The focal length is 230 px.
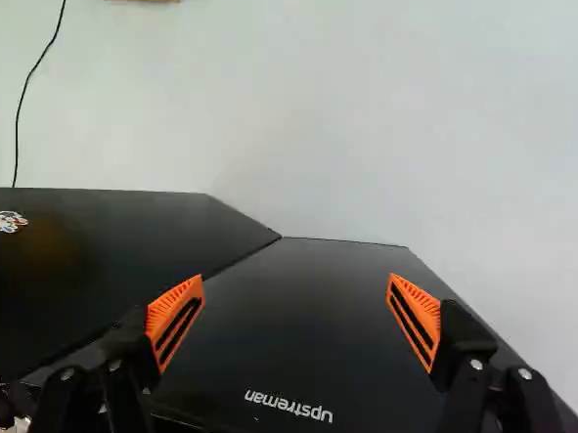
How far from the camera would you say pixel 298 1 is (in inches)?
34.08

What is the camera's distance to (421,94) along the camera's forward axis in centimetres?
78.3

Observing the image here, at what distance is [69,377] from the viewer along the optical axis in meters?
0.10

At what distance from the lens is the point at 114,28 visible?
1.10 meters

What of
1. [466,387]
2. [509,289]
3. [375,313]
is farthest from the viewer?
[509,289]

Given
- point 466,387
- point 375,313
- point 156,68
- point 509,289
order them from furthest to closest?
point 156,68 > point 509,289 > point 375,313 > point 466,387

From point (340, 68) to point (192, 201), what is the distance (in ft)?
2.30

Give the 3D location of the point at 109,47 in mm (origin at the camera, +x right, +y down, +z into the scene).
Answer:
(-833, -784, 1115)

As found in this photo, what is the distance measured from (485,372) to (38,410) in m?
0.18

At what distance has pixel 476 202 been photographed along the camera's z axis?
2.487ft

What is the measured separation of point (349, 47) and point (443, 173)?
541mm

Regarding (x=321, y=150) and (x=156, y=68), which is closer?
(x=321, y=150)

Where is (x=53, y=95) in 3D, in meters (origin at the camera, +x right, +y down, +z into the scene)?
(-1.233, -0.635, 1.241)

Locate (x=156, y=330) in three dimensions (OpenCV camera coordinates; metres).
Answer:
(-0.070, 0.061, 0.121)

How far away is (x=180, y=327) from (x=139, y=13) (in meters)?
1.45

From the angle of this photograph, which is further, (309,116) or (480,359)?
(309,116)

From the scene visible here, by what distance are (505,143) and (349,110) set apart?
19.81 inches

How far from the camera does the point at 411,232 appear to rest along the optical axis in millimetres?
817

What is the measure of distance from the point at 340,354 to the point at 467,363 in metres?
0.15

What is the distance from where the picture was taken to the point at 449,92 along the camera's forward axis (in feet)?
2.49

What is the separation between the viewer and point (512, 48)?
0.70 m

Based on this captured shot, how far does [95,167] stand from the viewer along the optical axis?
1.20 meters

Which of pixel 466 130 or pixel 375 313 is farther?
pixel 466 130
